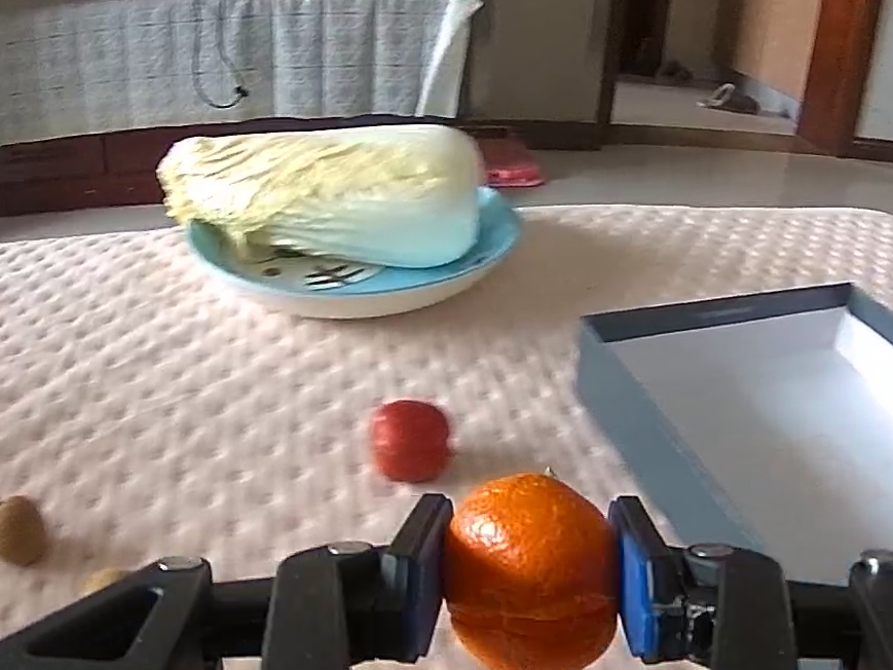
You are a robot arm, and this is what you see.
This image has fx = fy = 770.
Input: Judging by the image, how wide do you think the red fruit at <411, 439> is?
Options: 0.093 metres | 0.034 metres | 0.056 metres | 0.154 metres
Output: 0.034 metres
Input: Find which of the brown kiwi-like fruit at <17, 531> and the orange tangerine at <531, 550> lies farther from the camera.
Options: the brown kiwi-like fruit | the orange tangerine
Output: the brown kiwi-like fruit
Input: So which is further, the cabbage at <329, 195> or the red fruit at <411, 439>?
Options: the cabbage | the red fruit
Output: the cabbage
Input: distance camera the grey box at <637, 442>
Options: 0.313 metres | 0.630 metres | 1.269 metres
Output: 0.313 metres
